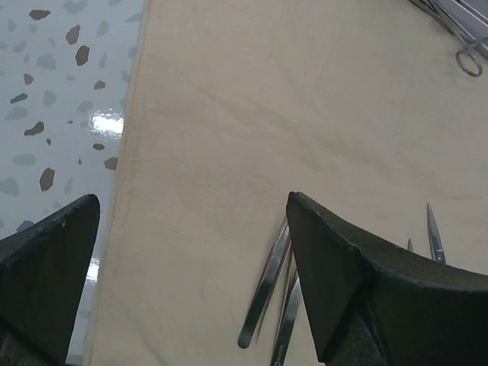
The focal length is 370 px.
> Left or right: where is the scissors located at <437, 252> relative to the jaws?
A: left
B: right
B
> what's the forward distance to the scissors located at <437, 252> from the fingertips along the gripper's pointing direction
A: 62 mm
B: 126 mm
A
